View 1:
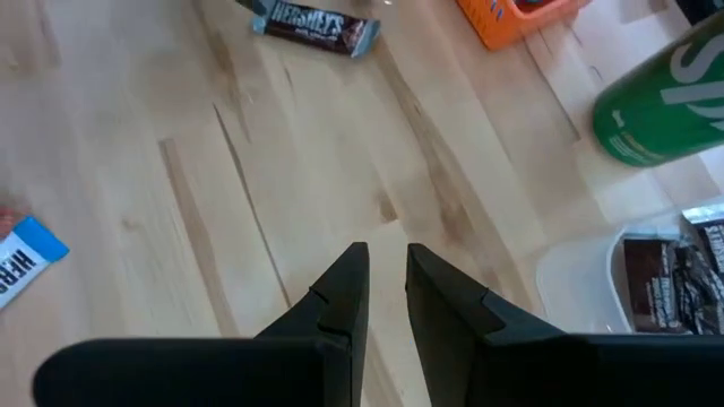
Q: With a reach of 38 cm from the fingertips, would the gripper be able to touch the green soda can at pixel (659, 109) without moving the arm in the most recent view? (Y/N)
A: Y
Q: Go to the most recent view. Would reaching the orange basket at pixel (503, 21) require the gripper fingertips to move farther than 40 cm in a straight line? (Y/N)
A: N
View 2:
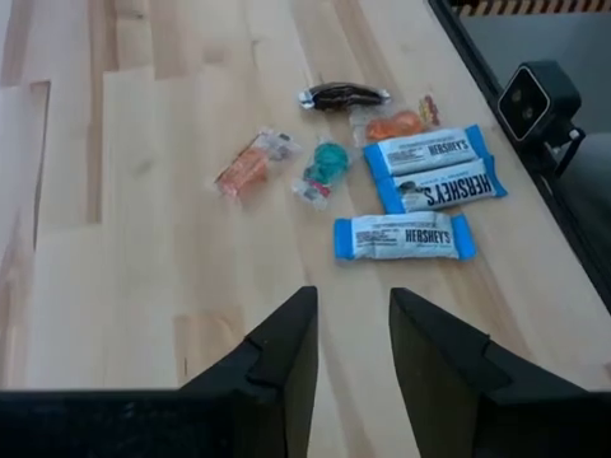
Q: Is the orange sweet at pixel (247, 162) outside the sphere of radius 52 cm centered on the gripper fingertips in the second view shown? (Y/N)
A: N
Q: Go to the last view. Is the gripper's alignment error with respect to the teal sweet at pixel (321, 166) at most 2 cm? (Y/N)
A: Y
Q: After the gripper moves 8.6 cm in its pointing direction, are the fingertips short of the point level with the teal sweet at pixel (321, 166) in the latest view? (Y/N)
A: Y
